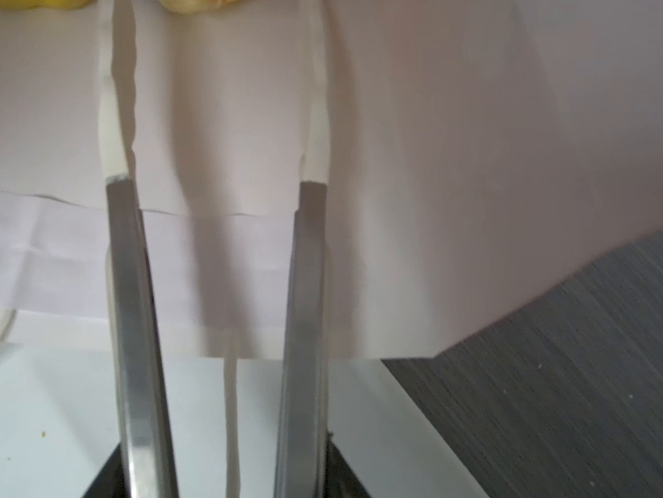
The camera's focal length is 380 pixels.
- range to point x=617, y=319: 25.0 cm
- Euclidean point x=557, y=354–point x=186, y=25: 23.4 cm
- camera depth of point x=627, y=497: 23.1 cm
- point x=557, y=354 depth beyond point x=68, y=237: 12.1 cm
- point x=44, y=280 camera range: 10.6 cm
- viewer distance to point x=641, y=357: 25.0 cm
